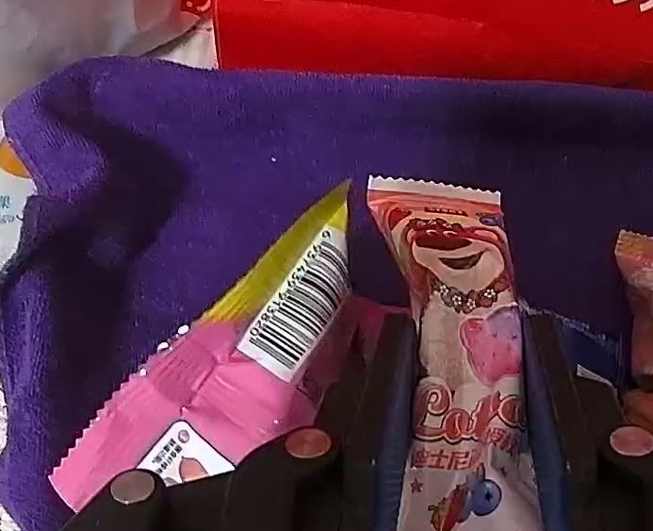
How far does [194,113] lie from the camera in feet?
0.651

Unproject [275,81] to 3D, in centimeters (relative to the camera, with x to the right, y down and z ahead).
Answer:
(-1.9, -6.3, 19.6)

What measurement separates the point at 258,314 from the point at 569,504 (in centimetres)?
7.6

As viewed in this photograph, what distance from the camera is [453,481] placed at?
9.5cm

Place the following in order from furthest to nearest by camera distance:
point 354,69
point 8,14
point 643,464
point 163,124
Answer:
1. point 354,69
2. point 163,124
3. point 8,14
4. point 643,464

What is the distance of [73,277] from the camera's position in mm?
172

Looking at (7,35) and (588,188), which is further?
(588,188)

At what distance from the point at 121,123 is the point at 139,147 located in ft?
0.037

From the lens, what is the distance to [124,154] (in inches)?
7.56

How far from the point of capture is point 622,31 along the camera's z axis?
185mm

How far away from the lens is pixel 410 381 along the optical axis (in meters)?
0.103

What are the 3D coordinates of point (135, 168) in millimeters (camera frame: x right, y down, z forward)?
(-68, -31, 195)

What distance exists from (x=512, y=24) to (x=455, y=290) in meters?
0.123

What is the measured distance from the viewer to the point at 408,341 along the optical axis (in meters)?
0.109

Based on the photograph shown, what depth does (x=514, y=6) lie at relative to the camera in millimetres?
182

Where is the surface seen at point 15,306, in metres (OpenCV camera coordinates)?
(-0.096, 0.015, 0.159)

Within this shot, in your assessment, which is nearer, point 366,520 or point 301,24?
point 366,520

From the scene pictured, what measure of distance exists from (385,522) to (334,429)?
0.017 meters

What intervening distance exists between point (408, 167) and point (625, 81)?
0.333 ft

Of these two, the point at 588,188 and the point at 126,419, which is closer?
the point at 126,419

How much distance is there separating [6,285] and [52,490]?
6.0 cm

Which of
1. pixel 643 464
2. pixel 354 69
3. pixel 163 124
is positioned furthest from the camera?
pixel 354 69

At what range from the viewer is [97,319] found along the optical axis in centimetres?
18.0
